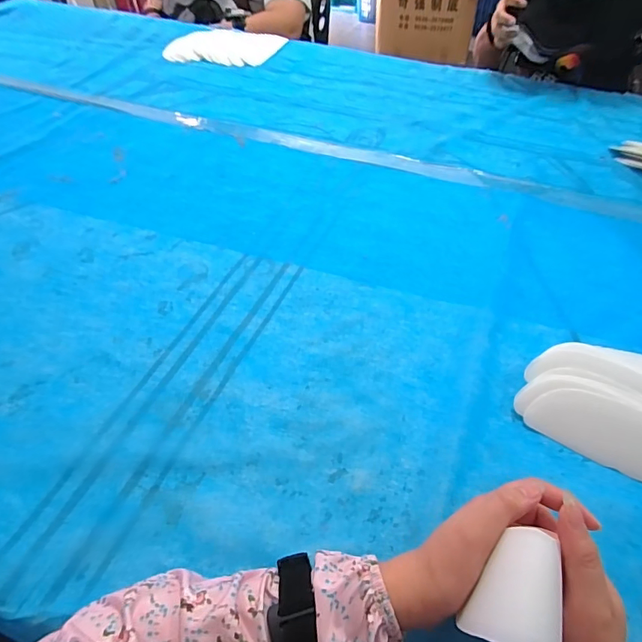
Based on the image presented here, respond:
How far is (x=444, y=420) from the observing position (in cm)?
40.8

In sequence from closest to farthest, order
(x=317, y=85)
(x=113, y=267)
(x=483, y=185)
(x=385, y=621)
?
(x=385, y=621) → (x=113, y=267) → (x=483, y=185) → (x=317, y=85)

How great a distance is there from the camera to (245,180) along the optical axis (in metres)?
0.72

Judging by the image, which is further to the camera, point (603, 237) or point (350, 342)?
point (603, 237)

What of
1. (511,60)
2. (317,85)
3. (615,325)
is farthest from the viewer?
(511,60)

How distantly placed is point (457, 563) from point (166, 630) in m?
0.17

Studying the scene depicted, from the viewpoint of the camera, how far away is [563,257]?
1.845ft

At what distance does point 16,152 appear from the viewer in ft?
2.61

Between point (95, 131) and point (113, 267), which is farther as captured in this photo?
point (95, 131)

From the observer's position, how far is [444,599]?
0.24m

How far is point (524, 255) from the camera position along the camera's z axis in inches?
22.18

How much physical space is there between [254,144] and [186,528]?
64.2 cm

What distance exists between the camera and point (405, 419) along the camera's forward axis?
1.363ft

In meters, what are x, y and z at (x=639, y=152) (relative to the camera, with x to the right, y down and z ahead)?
(0.533, -0.279, 0.720)

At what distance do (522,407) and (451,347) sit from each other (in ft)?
0.33

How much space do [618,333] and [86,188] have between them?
0.75m

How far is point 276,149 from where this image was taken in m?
0.79

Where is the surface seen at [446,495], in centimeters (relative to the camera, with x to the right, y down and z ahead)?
(10.6, 14.8, 35.2)

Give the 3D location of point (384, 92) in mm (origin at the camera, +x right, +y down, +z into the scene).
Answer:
(133, -452, 932)

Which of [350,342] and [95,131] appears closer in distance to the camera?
[350,342]

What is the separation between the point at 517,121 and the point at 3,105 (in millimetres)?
953

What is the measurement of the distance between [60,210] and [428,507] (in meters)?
0.63

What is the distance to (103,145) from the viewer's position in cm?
79.9
